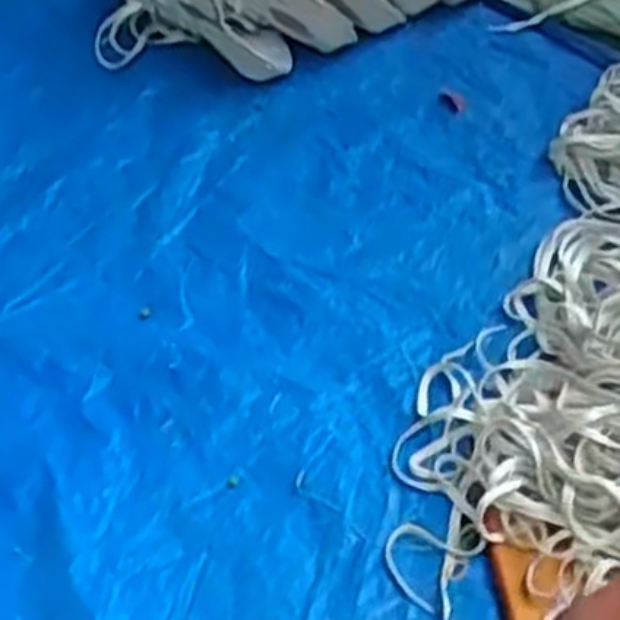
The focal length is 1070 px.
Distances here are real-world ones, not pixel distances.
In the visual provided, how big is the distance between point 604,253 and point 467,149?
0.19 m

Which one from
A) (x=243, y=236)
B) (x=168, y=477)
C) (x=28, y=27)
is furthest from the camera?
(x=28, y=27)

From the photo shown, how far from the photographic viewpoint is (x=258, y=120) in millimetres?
1147

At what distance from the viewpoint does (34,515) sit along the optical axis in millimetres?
864

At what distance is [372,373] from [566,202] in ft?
0.89

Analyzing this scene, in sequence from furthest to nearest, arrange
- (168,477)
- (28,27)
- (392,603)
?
(28,27)
(168,477)
(392,603)

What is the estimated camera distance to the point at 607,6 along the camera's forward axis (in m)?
1.17

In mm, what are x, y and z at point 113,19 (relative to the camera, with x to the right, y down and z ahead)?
(-219, -323, 1199)

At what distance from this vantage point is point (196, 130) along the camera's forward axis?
1.14m

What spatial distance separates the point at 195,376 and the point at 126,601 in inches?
8.39

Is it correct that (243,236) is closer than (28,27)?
Yes

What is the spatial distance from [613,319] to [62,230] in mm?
542

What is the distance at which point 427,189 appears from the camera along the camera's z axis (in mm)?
1048

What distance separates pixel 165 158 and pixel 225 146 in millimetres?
64

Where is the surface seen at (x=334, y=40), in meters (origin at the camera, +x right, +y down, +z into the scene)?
(0.026, -0.287, 1.150)

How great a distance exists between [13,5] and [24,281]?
428 millimetres

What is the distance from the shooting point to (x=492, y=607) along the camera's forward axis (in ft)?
2.55

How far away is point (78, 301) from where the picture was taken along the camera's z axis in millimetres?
1012

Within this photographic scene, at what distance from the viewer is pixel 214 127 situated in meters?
1.14

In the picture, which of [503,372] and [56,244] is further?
[56,244]

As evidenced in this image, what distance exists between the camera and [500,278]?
980 mm

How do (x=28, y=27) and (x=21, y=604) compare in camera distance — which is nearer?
(x=21, y=604)

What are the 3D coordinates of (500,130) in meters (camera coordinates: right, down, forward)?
(0.193, -0.181, 1.095)
